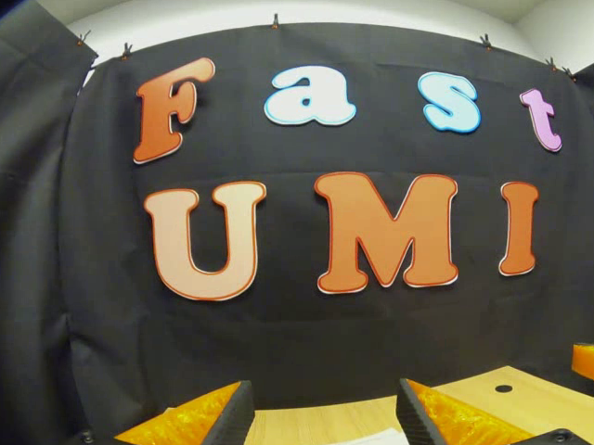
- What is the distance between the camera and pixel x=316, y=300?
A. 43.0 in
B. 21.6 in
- B
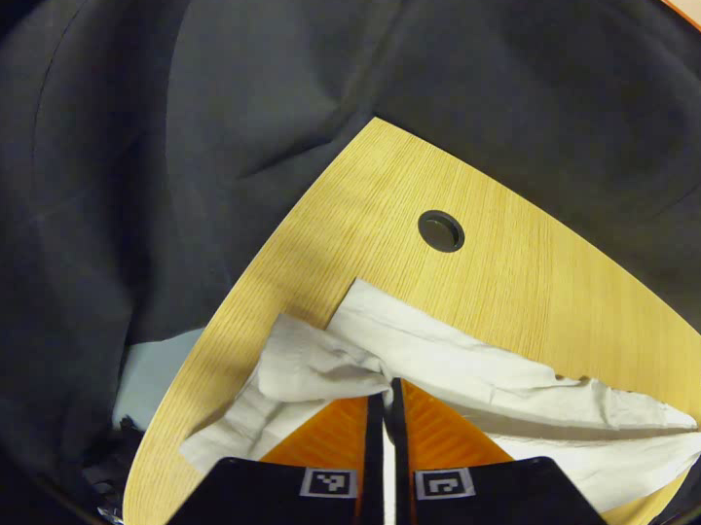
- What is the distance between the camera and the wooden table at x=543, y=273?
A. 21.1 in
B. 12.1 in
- B
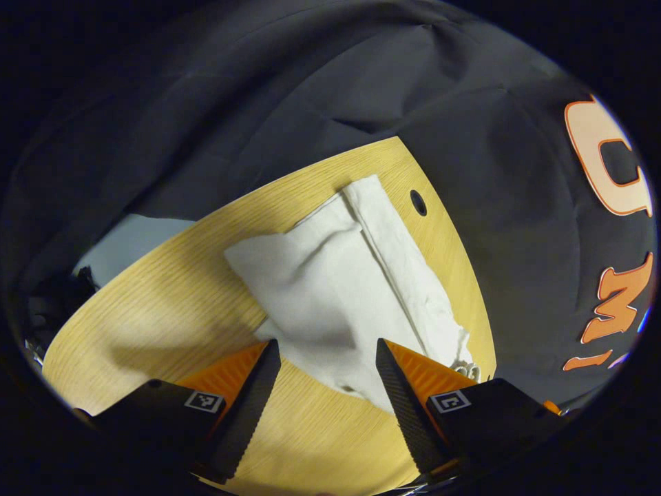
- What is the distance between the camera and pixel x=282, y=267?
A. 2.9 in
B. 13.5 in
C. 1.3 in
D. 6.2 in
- D
